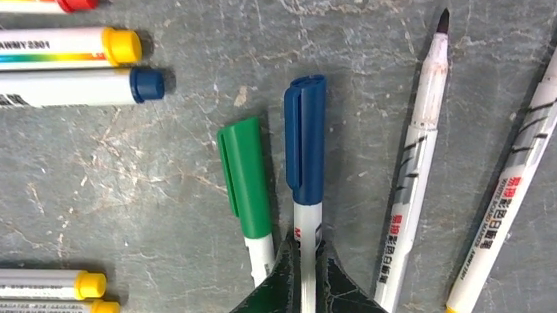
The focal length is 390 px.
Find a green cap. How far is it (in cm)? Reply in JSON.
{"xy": [244, 177], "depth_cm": 12.8}
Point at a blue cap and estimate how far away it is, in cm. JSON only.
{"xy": [306, 139], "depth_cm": 12.2}
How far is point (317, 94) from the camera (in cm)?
11.7
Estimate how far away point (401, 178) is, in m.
0.137
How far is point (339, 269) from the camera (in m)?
0.113
